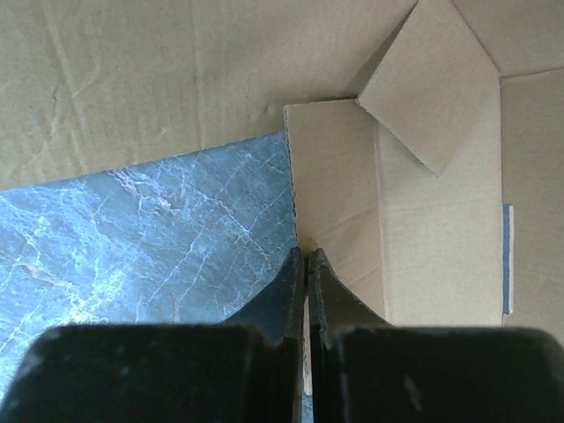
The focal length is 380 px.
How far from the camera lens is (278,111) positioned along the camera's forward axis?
6.30 inches

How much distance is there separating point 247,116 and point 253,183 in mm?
27

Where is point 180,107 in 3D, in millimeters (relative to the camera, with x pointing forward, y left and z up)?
(148, 38, 39)

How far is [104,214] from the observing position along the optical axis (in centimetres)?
14.8

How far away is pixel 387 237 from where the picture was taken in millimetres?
194

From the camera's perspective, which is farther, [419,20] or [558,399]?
[419,20]

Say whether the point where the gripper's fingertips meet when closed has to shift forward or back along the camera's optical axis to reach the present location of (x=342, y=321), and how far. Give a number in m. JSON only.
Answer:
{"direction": "back", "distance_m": 0.071}

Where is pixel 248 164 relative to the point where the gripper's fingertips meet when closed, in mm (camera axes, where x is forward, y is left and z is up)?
(11, 24, 37)

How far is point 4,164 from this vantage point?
136 millimetres

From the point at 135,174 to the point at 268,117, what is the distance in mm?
57

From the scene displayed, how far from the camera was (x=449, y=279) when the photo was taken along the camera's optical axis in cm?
19.5

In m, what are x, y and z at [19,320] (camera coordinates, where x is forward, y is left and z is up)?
(0.147, 0.096, -0.040)

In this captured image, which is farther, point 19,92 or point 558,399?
point 19,92

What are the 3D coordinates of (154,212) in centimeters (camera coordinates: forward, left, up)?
(15.3, 4.9, -0.1)

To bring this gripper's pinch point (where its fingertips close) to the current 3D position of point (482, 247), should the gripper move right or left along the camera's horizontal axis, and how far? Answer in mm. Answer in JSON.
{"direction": "right", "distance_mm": 93}

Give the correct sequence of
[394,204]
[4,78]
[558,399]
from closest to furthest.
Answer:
1. [558,399]
2. [4,78]
3. [394,204]

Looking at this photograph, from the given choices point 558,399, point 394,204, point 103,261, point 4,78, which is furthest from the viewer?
point 394,204

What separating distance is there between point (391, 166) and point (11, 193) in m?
0.158

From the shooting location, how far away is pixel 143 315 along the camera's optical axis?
0.523 feet

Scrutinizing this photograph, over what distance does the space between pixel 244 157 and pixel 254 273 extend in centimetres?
5.1

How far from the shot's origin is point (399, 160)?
0.615ft

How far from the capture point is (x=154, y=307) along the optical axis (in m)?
0.160

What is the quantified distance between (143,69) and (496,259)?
0.182 meters

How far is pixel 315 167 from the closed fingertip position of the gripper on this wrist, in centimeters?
3.9

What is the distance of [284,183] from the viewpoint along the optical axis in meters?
0.166

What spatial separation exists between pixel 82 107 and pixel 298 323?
0.112 metres

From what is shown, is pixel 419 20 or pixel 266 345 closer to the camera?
pixel 266 345
